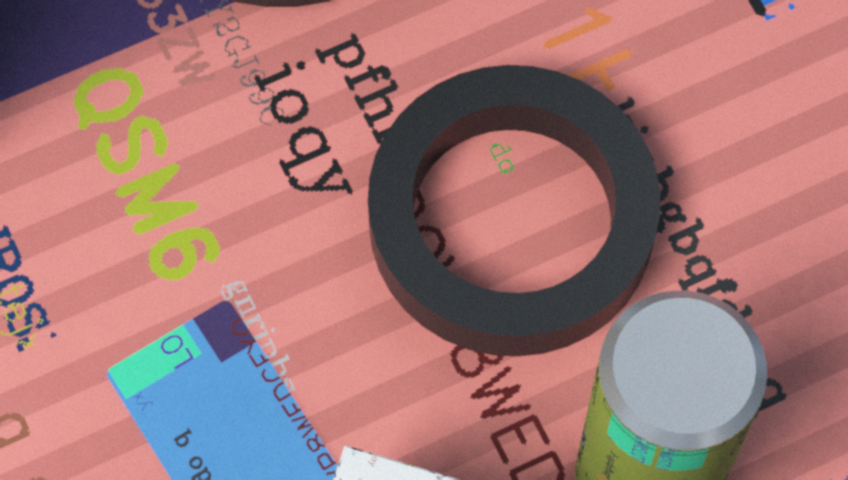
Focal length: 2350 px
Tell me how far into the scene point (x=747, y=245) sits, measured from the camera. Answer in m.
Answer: From the lens, point (x=747, y=245) is about 0.898 m away.
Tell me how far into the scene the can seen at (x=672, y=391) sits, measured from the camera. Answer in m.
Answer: From the lens, the can seen at (x=672, y=391) is about 0.736 m away.
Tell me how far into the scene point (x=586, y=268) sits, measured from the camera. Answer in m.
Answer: From the lens, point (x=586, y=268) is about 0.869 m away.
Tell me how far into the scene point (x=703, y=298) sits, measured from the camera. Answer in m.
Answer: From the lens, point (x=703, y=298) is about 0.749 m away.
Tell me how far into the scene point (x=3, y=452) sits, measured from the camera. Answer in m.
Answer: From the lens, point (x=3, y=452) is about 0.868 m away.
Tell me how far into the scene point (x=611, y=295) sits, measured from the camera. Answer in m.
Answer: From the lens, point (x=611, y=295) is about 0.865 m away.
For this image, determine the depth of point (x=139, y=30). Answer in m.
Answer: In this image, the depth of point (x=139, y=30) is roughly 0.931 m.
